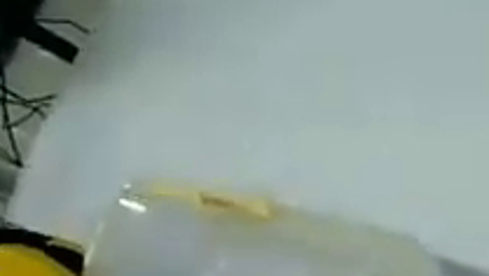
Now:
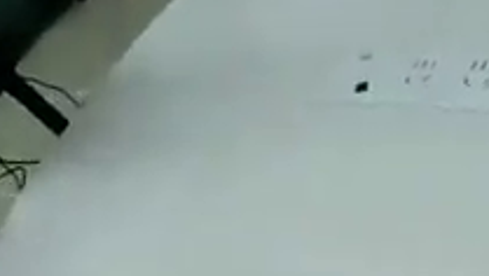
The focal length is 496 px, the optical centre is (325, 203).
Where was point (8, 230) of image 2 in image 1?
[34, 157]
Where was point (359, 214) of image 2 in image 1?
[315, 45]
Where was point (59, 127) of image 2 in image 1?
[71, 55]
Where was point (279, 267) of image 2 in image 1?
[256, 103]
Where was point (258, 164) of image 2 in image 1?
[237, 30]
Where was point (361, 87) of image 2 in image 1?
out of view
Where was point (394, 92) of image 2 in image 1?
out of view
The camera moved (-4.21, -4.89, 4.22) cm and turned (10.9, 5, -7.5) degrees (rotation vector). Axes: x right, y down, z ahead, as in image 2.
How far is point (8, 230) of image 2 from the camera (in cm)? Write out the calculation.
Same point in image 1: (34, 157)
Lens distortion: too large to triangulate
Depth ≈ 55.3 cm
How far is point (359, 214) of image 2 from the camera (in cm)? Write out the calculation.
Same point in image 1: (315, 45)
Lens distortion: too large to triangulate
Depth ≈ 27.1 cm
